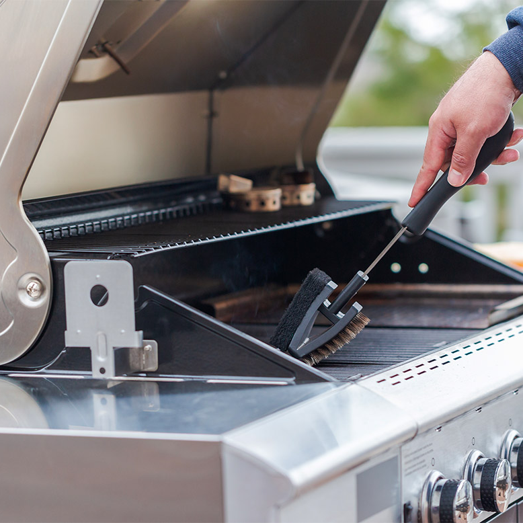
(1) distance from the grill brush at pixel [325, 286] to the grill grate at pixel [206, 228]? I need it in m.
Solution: 0.2 m
